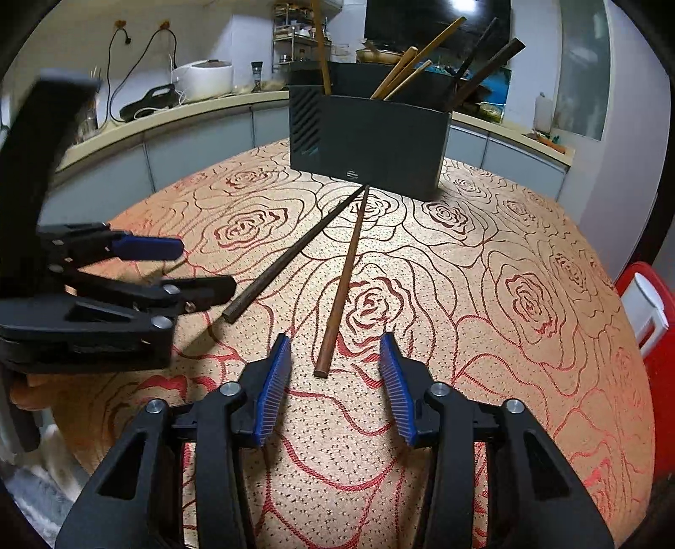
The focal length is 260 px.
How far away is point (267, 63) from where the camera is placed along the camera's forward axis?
41.66 inches

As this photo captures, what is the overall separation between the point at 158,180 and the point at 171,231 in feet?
1.800

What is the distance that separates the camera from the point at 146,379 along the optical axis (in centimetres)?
10.8

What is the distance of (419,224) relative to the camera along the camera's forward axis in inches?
9.72

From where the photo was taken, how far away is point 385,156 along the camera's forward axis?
0.282 metres

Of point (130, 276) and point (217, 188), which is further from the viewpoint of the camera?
point (217, 188)

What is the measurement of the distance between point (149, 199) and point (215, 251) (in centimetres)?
20.1

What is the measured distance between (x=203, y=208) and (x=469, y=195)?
35.2 cm

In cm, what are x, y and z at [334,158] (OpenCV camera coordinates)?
(-0.1, -15.4, 31.6)

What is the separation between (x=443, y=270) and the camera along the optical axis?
0.195 meters

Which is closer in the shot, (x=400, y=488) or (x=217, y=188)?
(x=400, y=488)

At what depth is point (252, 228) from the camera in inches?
8.83

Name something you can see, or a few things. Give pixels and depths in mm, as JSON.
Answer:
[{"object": "brown chopstick", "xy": [343, 277], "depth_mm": 179}]

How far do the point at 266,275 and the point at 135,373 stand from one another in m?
0.110

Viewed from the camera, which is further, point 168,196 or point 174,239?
point 168,196

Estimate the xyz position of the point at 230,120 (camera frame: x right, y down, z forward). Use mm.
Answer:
(-354, -527, 714)

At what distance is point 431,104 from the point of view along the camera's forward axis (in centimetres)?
24.8

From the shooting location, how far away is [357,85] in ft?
0.891
